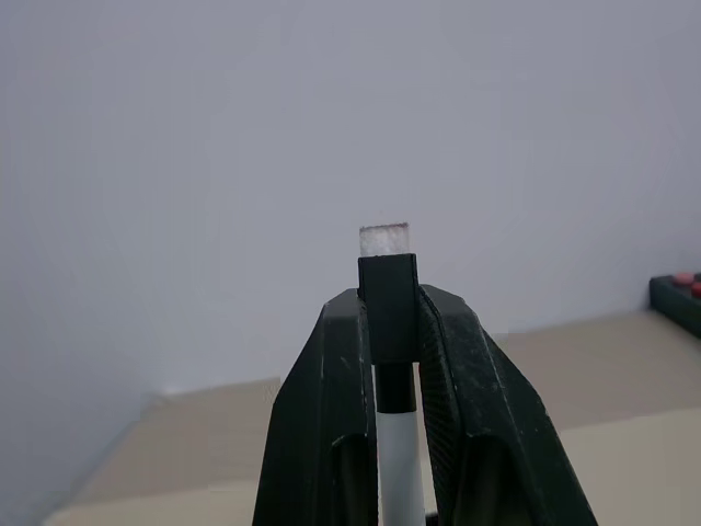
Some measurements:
Estimate the true distance between point [414, 306] and point [369, 376]. In cm, please. Just the number.

3.0

How much larger is the depth of point [414, 306] than that of point [300, 387] in cm? Just the number.

2.7

Looking from the camera, how much further away is point [411, 464] than point [332, 343] in cm? Just the number.

2.5

Find the distance between point [300, 387] and point [469, 339]. In cm, please. Just the number.

2.9

